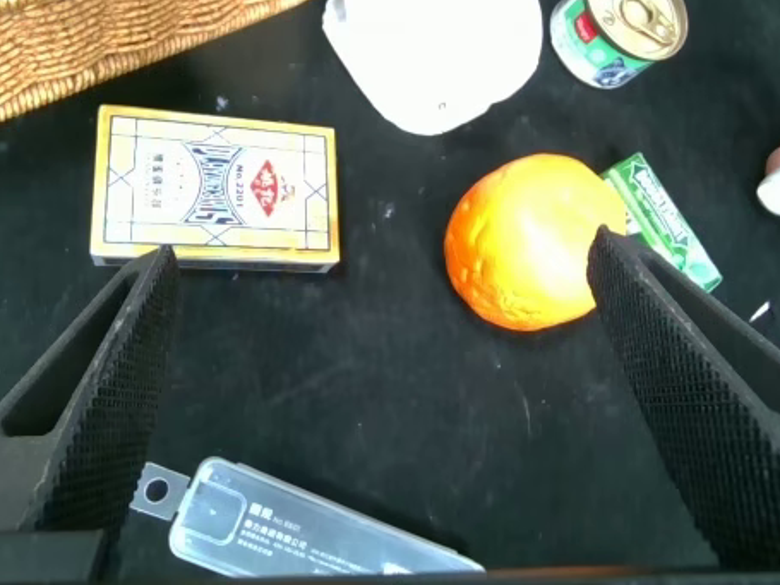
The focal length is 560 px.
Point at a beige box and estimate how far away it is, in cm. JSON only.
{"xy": [216, 187], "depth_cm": 22.1}
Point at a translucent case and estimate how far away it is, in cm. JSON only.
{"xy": [316, 525], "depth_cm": 20.6}
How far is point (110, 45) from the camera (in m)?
0.218
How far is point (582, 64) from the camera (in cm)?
30.5
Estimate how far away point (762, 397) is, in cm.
8.2
